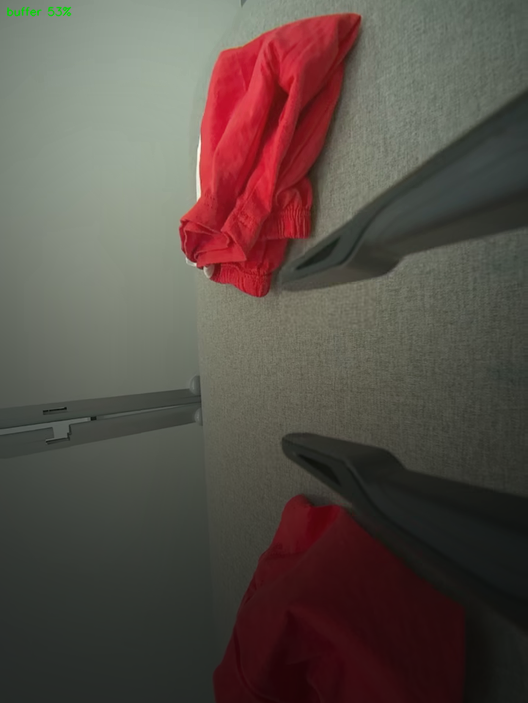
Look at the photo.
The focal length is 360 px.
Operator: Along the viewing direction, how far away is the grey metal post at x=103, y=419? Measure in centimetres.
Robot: 58.8 centimetres
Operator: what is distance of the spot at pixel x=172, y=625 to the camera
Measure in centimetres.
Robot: 61.7 centimetres
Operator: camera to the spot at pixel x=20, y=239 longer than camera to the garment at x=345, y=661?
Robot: yes
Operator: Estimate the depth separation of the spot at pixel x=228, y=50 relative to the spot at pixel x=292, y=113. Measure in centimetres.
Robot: 3.9 centimetres
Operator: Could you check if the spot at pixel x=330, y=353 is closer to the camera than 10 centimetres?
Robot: no
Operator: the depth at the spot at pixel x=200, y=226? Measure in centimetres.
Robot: 22.5 centimetres
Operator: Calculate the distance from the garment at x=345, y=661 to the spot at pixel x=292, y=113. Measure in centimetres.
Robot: 27.1 centimetres
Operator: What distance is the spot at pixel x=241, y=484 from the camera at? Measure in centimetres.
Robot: 31.8 centimetres
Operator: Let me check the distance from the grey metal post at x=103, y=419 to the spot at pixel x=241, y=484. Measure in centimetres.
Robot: 36.7 centimetres
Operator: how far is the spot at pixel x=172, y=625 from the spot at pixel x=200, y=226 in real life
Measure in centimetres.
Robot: 71.0 centimetres
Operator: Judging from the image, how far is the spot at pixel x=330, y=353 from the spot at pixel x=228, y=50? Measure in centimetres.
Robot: 20.5 centimetres
